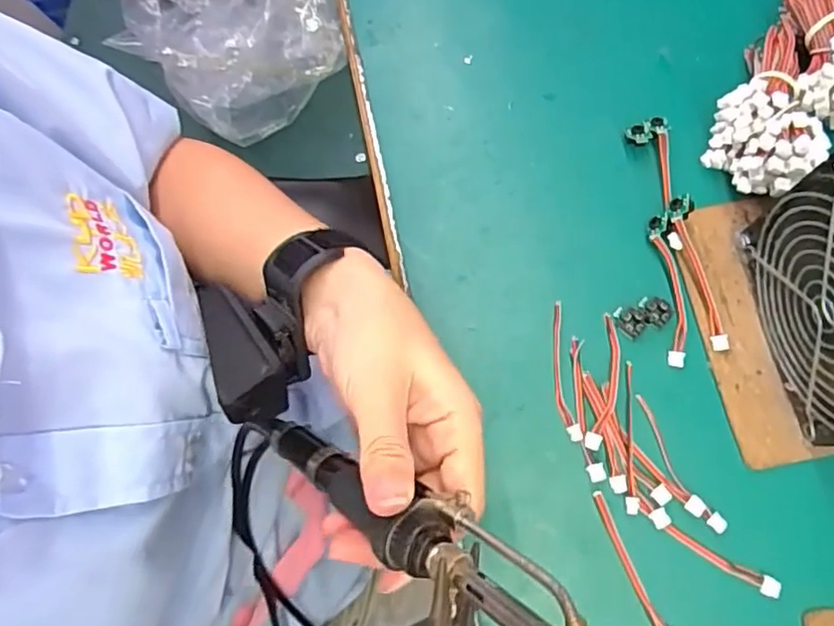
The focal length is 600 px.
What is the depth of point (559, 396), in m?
0.329
